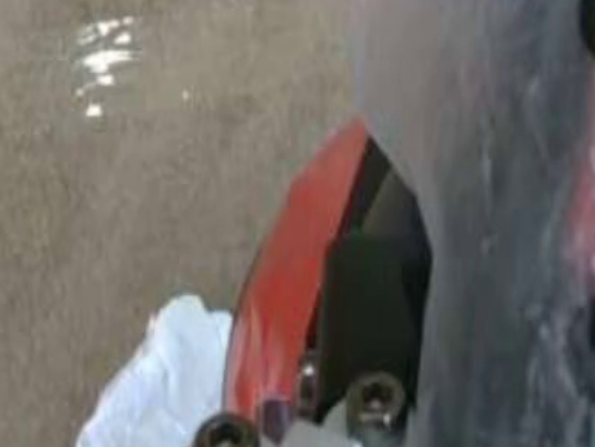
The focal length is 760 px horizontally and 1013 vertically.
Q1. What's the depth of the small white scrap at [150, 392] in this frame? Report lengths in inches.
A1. About 15.9 in

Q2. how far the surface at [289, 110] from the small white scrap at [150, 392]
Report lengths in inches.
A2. About 6.3 in

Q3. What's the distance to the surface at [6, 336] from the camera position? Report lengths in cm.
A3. About 41.6 cm

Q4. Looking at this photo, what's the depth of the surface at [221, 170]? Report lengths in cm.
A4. About 46.2 cm

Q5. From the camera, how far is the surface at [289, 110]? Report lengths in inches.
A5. About 18.9 in

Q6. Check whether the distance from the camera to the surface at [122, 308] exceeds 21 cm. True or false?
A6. True

